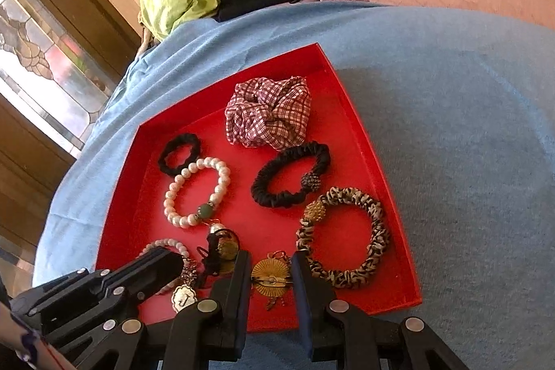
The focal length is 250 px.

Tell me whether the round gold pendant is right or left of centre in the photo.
Left.

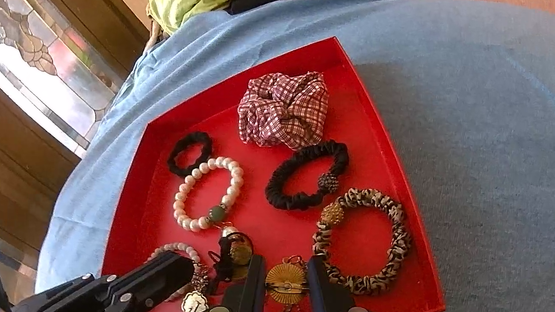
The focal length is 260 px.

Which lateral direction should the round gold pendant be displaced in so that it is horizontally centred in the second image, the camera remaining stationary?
Right.

